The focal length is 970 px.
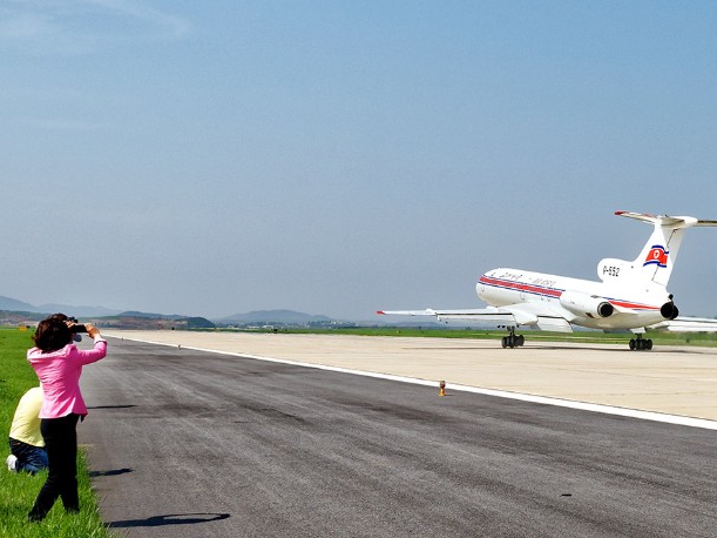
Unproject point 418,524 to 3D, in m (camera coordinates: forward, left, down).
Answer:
(9.09, -0.56, 2.40)

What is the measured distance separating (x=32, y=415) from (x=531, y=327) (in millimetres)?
57950

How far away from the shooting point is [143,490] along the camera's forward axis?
1141 centimetres

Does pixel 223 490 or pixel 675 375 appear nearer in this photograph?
pixel 223 490

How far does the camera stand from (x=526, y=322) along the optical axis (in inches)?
2627

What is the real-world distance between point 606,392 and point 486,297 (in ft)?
158

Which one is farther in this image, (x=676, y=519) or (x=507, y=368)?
(x=507, y=368)

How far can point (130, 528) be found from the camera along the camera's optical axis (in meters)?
9.30

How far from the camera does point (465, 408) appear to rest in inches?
854

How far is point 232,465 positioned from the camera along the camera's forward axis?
43.4ft

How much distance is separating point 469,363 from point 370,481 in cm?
3315

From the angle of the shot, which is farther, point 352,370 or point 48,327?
point 352,370

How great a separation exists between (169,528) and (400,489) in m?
2.88

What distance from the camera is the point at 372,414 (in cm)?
2021

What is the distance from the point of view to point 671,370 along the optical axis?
123 feet

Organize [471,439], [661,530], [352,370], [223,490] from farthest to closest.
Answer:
1. [352,370]
2. [471,439]
3. [223,490]
4. [661,530]

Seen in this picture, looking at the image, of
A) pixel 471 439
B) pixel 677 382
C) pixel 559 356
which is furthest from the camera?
pixel 559 356

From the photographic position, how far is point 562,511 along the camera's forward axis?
31.7 ft

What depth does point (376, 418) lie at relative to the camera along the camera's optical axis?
757 inches

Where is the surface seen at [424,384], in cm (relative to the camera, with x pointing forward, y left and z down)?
(3007, -205, 359)

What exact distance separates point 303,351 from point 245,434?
4574 cm

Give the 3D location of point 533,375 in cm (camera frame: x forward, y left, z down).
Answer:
(3443, -626, 381)

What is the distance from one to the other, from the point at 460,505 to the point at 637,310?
50149 mm
